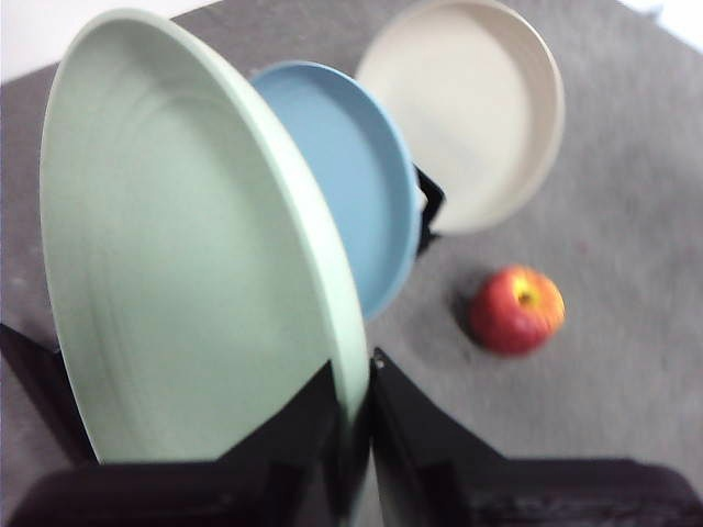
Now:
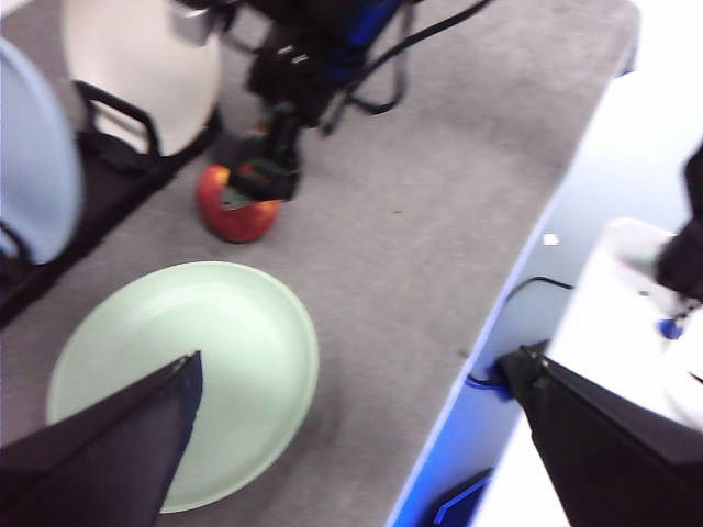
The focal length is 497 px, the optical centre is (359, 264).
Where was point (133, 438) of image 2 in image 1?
on the gripper
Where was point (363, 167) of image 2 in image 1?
[624, 301]
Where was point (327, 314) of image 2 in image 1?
hidden
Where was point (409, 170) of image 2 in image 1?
[674, 320]
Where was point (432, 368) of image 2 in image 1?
out of view
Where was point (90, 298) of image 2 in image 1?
hidden
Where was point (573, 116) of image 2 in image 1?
out of view
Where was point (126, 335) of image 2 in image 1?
hidden
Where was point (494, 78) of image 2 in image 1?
out of view
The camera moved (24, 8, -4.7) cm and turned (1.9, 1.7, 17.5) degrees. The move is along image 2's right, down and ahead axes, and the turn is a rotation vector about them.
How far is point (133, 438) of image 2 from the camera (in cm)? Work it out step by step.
Match in image 1: it moves with the camera, so can't triangulate
Depth ~ 9.8 cm
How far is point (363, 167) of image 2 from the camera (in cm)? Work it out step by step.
Match in image 1: (624, 301)
Lens distortion: small
Without the rotation = (624, 301) rotated by (-1.9, -1.7, -17.5) degrees = (607, 239)
Parallax in x = 607 - 363 = 244 px
Pixels from centre = 607 - 359 = 248 px
Depth = (focal length * move right - pixels from centre * move ahead) / parallax = (497 * 24 - 248 * (-4.7)) / 244 = (11928 - (-1165.6)) / 244 = 13093.6 / 244 = 53.7 cm
